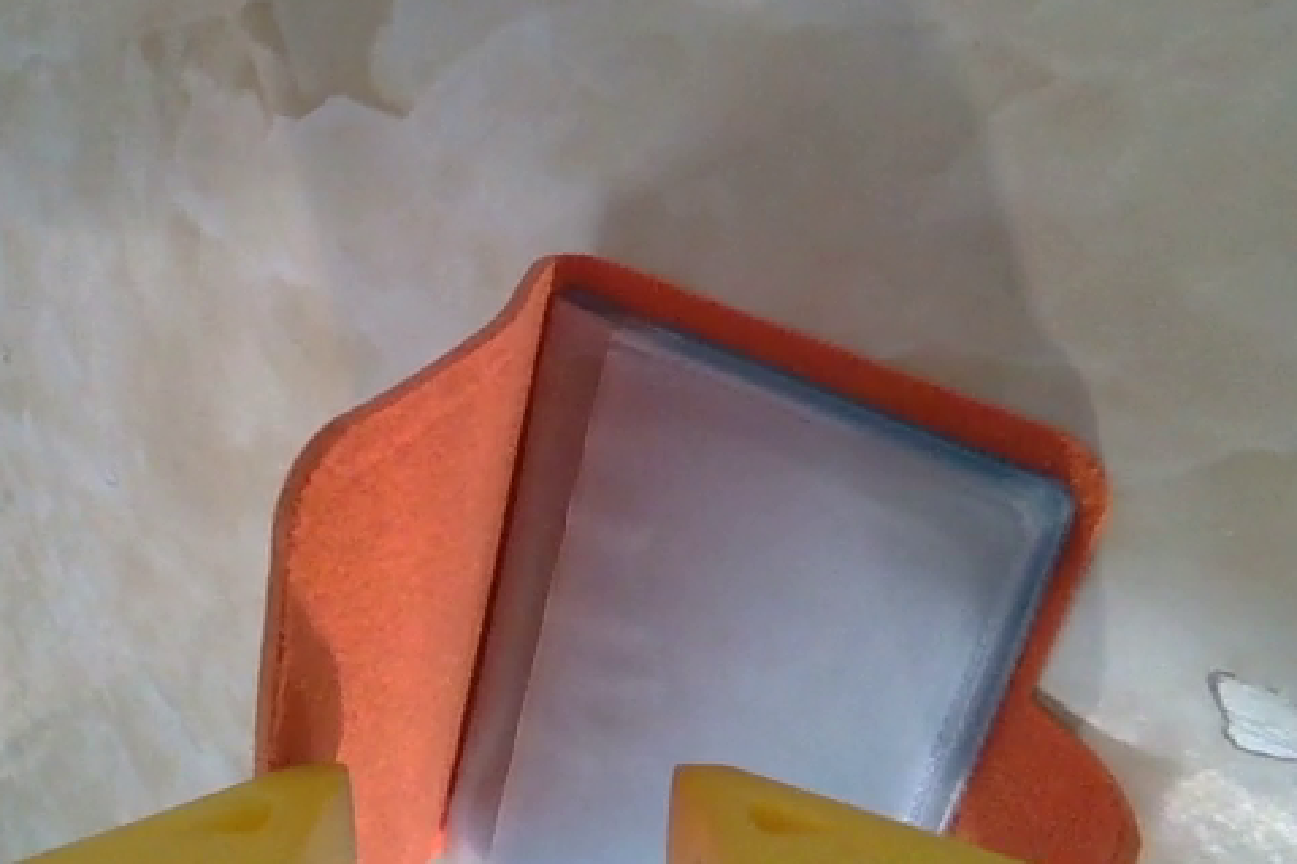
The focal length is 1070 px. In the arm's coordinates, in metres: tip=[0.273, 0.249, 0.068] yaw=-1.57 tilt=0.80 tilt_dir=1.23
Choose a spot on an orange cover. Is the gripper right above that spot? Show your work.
Orange cover: pixel (393, 499)
Where the gripper would land: (803, 640)
Error right in the picture: about -0.028 m
Error up in the picture: about 0.021 m
Picture right, in the arm's axes = (cos(yaw), sin(yaw)) = (cos(-1.57), sin(-1.57)) = (0.001, -1.000)
Picture up, in the arm's axes = (-sin(yaw), cos(yaw)) = (1.000, 0.001)
Move = error right * picture right + error up * picture up = -0.028 * (0.001, -1.000) + 0.021 * (1.000, 0.001) = (0.021, 0.028) m
New position = tip + move = (0.273, 0.249) + (0.021, 0.028) = (0.294, 0.277) m
Distance to move = sqrt(0.021^2 + 0.028^2) = 0.035 m
Lined up (within 0.02 m)? 0.035 >= 0.02, so no
